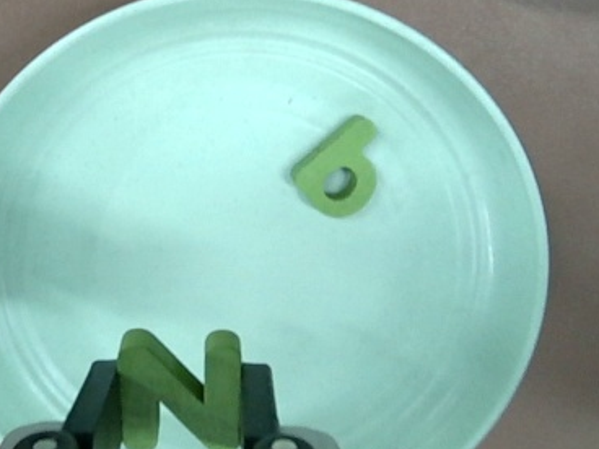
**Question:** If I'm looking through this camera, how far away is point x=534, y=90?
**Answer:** It's about 22.4 cm away.

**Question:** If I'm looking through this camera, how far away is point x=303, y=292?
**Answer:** It's about 23.1 cm away.

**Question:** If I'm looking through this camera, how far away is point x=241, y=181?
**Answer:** It's about 21.4 cm away.

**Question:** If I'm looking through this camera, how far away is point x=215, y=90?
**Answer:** It's about 20.1 cm away.

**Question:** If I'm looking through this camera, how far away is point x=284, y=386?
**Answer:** It's about 24.2 cm away.

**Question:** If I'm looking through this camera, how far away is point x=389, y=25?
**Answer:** It's about 18.5 cm away.

